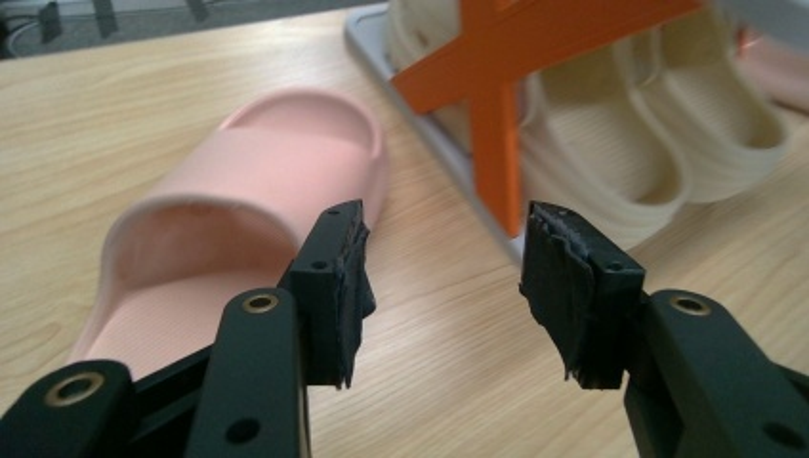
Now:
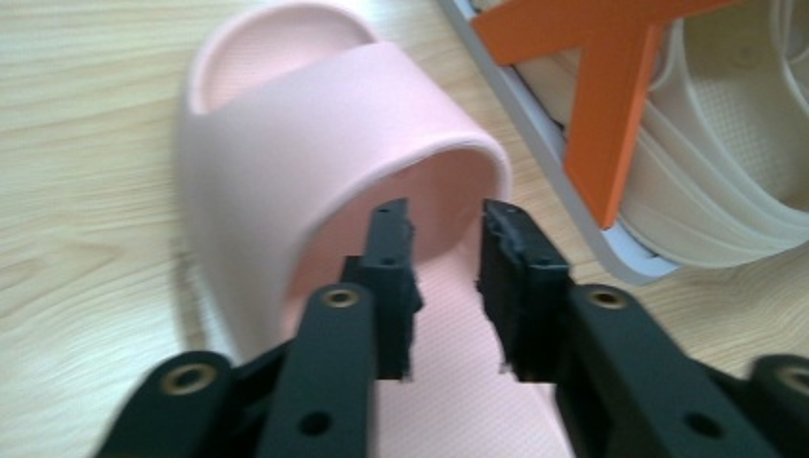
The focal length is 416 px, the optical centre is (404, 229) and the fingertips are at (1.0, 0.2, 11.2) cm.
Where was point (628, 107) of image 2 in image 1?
[504, 142]
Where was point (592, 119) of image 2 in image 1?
[486, 152]
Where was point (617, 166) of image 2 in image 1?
[508, 187]
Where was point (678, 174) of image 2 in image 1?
[555, 187]
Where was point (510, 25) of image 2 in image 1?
[418, 83]
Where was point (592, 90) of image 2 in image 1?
[481, 130]
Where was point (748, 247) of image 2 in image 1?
[618, 237]
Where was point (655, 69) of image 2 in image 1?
[523, 110]
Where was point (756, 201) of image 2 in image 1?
[610, 202]
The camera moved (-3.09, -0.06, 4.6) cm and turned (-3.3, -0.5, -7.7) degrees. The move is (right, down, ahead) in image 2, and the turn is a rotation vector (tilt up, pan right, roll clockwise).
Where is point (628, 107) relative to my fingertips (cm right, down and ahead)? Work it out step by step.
Match in image 1: (504, 142)
Lens distortion: small
Corrected for the turn = (504, 142) rotated by (3.3, 0.5, 7.7) degrees = (522, 131)
Shift in x = 522 - 628 = -106 px
Pixels from centre = 522 - 404 = 118 px
Depth = (focal length * move right - pixels from centre * move ahead) / shift = (416 * (-3.09) - 118 * 4.6) / (-106) = (-1285.44 - 542.8) / (-106) = -1828.24 / (-106) = 17.2 cm
Right of the camera = (x - centre x) * depth / focal length = (628 - 404) * 17.2 / 416 = 9.3 cm
Down from the camera = (y - centre y) * depth / focal length = (107 - 229) * 17.2 / 416 = -5.0 cm
From the fingertips = (right, down, depth) - fingertips = (9.3, -5.0, 17.2) - (1.0, 0.2, 11.2) = (8.3, -5.2, 6.0) cm
Would closing now pinch that exact spot? no
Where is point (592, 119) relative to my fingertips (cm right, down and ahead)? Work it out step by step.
Match in image 1: (486, 152)
Lens distortion: small
Corrected for the turn = (486, 152) rotated by (3.3, 0.5, 7.7) degrees = (502, 139)
Shift in x = 502 - 592 = -90 px
Pixels from centre = 502 - 404 = 98 px
Depth = (focal length * move right - pixels from centre * move ahead) / shift = (416 * (-3.09) - 98 * 4.6) / (-90) = (-1285.44 - 450.8) / (-90) = -1736.24 / (-90) = 19.3 cm
Right of the camera = (x - centre x) * depth / focal length = (592 - 404) * 19.3 / 416 = 8.7 cm
Down from the camera = (y - centre y) * depth / focal length = (119 - 229) * 19.3 / 416 = -5.1 cm
From the fingertips = (right, down, depth) - fingertips = (8.7, -5.1, 19.3) - (1.0, 0.2, 11.2) = (7.7, -5.3, 8.1) cm
Would closing now pinch that exact spot? no
